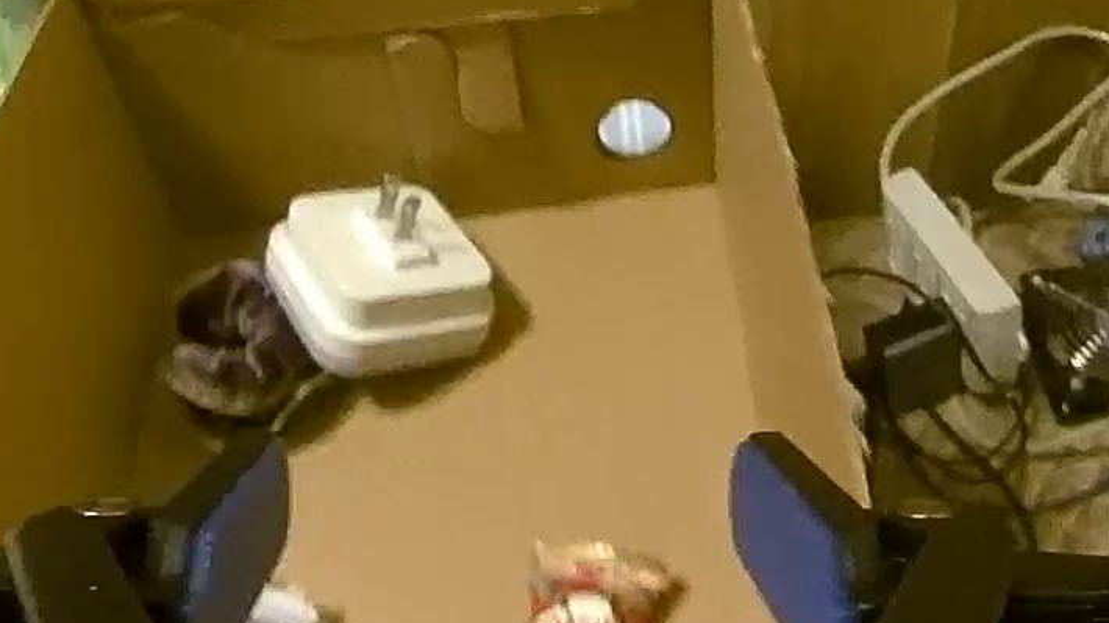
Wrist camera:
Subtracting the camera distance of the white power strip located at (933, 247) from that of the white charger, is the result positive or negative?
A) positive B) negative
B
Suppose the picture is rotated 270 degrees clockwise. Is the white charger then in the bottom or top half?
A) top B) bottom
B
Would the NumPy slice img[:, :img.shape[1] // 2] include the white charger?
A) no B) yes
B
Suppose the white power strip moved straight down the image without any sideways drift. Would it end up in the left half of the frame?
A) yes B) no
B
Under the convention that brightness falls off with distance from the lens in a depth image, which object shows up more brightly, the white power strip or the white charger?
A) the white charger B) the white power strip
A
